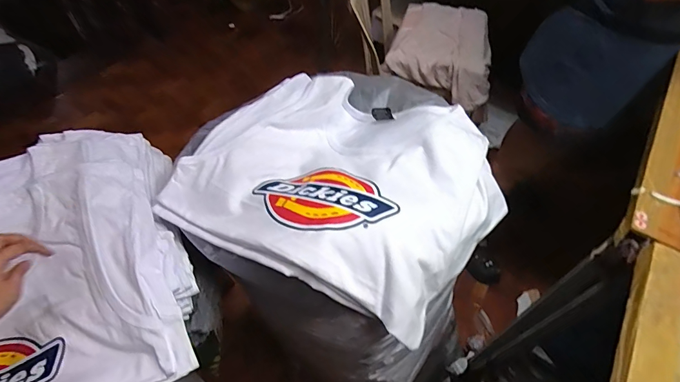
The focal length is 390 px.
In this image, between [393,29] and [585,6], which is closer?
[585,6]

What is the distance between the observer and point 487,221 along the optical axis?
617 mm

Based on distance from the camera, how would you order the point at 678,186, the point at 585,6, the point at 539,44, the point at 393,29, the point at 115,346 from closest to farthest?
the point at 115,346, the point at 678,186, the point at 585,6, the point at 539,44, the point at 393,29

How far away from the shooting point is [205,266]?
50.17 inches

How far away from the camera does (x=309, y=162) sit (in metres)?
0.681

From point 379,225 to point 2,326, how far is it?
0.547m

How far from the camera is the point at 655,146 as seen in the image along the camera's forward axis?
0.624 m

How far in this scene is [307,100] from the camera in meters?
0.740

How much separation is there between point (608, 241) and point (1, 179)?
96.1 centimetres

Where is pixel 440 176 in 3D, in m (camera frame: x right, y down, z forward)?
(0.155, -0.022, 0.592)

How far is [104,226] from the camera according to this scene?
57.5 cm

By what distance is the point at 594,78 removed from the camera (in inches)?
32.13

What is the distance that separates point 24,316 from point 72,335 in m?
0.092

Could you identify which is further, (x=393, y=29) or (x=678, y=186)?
(x=393, y=29)

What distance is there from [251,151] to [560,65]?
714 millimetres

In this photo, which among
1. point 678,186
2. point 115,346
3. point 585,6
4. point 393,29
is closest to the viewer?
point 115,346

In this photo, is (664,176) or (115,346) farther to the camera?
(664,176)

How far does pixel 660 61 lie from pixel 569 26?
0.190 m

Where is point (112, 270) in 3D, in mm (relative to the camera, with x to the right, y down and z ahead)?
(-321, 112, 545)

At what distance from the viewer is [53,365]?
506 mm

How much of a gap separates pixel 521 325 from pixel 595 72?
558 millimetres

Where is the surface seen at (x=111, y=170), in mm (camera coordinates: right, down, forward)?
(-378, -34, 641)

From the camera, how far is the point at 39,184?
1.999 feet
